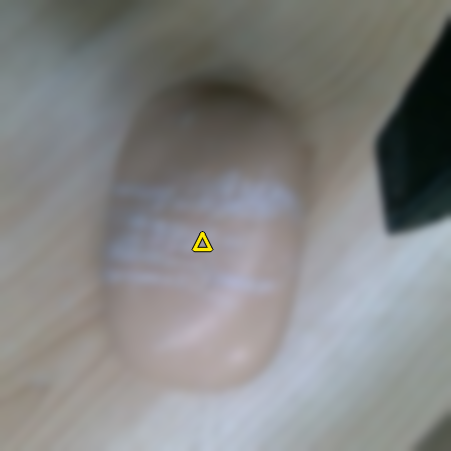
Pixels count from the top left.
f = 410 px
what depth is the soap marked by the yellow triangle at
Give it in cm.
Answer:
Around 10.7 centimetres
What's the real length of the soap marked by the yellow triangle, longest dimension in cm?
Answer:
Around 8.6 centimetres
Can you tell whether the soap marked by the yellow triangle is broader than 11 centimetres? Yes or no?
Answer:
No
